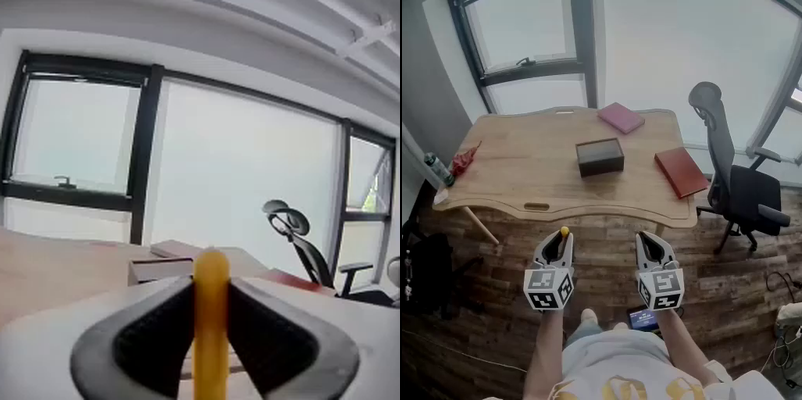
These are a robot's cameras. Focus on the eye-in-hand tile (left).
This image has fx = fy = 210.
<question>Tell which is farther away: the yellow-handled screwdriver at (210,332) or the surface at (155,70).</question>
<answer>surface at (155,70)</answer>
<question>What's the range from the camera to the surface at (79,237), in centimetres? Round it. Leave out the unit.</question>
<answer>129</answer>
<question>Can you measure the yellow-handled screwdriver at (210,332) to the surface at (210,33), in centimetres? Round it. Leave out the unit.</question>
<answer>138</answer>
<question>Work out which of the surface at (210,33) and the surface at (219,176) is closer to the camera.</question>
<answer>surface at (210,33)</answer>
<question>What distance separates the surface at (219,176) from the surface at (100,65), in centimetres? Round it. Leave out the unit.</question>
<answer>110</answer>
<question>How far off is the surface at (230,216) from whoever took this picture, in centimetres? Round it. Leave out the unit.</question>
<answer>155</answer>
